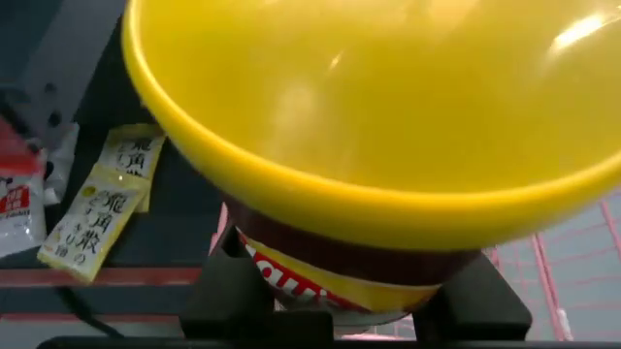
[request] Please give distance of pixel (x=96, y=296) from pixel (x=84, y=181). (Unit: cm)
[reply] approx. 49.7 centimeters
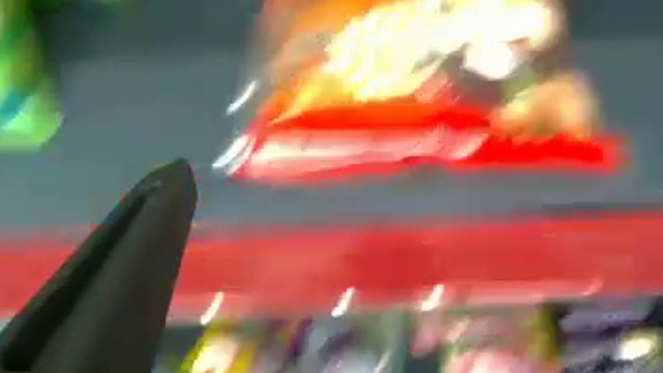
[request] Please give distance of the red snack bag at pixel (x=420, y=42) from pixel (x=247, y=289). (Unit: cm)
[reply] approx. 13.4 centimeters
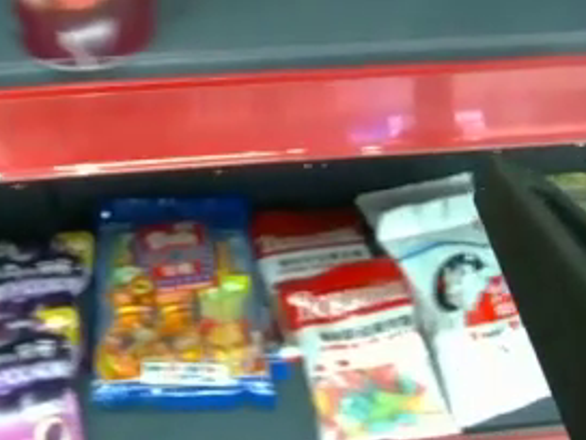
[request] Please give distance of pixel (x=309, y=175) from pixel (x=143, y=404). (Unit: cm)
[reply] approx. 31.4 centimeters
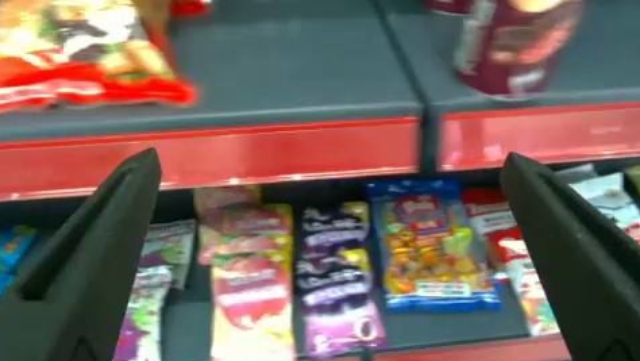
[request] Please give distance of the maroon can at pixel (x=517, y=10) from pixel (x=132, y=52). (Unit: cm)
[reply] approx. 24.4 centimeters
